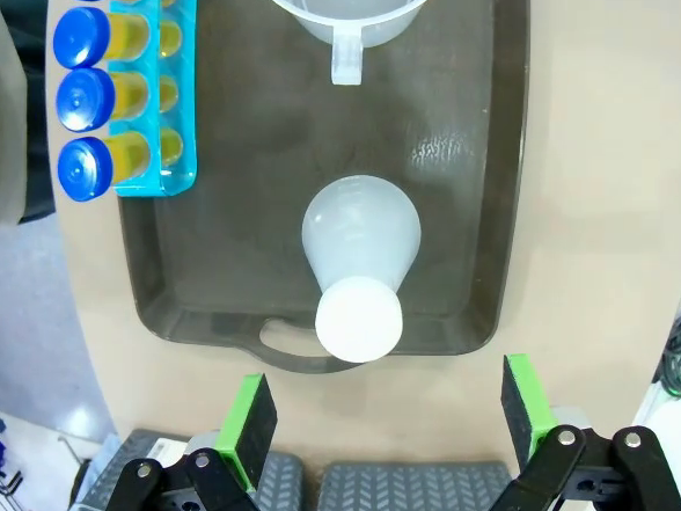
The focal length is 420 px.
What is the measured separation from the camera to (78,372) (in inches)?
62.95

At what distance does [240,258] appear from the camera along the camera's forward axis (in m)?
0.326

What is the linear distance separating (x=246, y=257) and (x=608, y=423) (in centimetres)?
41.8

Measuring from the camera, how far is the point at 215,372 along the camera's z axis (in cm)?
37.1

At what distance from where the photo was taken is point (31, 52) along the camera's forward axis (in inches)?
14.04

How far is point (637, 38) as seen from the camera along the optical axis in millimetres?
243

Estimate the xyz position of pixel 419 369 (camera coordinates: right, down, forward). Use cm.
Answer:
(7.0, 10.0, 35.7)

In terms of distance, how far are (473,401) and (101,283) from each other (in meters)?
0.365

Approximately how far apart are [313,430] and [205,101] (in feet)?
1.024

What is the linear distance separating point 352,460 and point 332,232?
279 millimetres

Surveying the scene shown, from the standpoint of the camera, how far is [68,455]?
71.50 inches

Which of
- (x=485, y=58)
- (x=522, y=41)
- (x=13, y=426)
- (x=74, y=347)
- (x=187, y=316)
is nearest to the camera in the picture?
(x=522, y=41)

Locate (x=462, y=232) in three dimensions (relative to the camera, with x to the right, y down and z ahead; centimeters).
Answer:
(9.2, -1.8, 30.8)

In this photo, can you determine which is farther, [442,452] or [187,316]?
[442,452]

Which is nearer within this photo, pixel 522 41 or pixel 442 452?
pixel 522 41

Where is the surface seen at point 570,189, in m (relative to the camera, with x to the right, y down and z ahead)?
(0.179, -0.052, 0.293)

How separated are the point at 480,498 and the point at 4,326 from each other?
2156 mm

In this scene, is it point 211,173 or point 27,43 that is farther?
point 27,43

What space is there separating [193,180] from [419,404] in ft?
0.913

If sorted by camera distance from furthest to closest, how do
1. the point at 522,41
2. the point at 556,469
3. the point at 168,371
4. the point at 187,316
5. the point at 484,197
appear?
the point at 168,371, the point at 187,316, the point at 484,197, the point at 522,41, the point at 556,469

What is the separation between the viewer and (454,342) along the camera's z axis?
1.055 ft

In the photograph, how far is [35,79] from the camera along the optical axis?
36.3 cm

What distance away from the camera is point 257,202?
1.012ft
